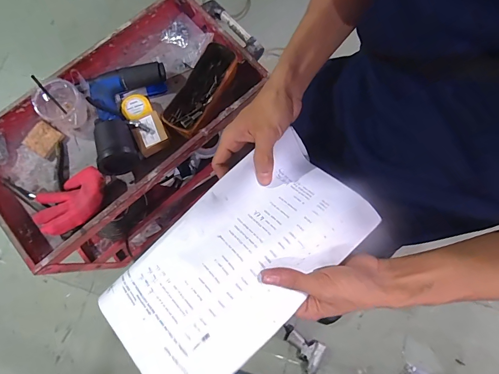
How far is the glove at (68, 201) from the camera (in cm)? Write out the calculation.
Edge pixels: (32, 219), (105, 179)
Real span ≈ 18.0 cm
Apparent span = √((105 - 32)² + (219 - 179)²) = 83 px
Focal length ≈ 330 px
Depth = focal length × real span / apparent span = 330 × 18.0 / 83 = 71.6 cm
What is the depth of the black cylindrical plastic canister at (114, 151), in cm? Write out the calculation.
Edge pixels: (117, 119), (117, 175)
Real span ≈ 12.5 cm
Apparent span = 175 - 119 = 56 px
Depth = focal length × real span / apparent span = 330 × 12.5 / 56 = 73.7 cm
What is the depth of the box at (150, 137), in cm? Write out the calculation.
Edge pixels: (141, 117), (159, 151)
Real span ≈ 8.9 cm
Apparent span = √((159 - 141)² + (151 - 117)²) = 38 px
Depth = focal length × real span / apparent span = 330 × 8.9 / 38 = 77.3 cm
